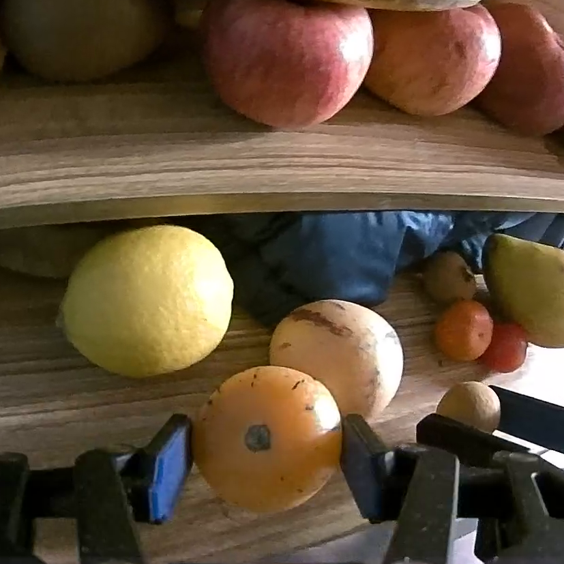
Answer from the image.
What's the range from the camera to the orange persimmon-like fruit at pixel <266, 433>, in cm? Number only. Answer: 13.4
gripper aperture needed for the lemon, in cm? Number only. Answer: 6.2
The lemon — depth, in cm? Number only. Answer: 16.2
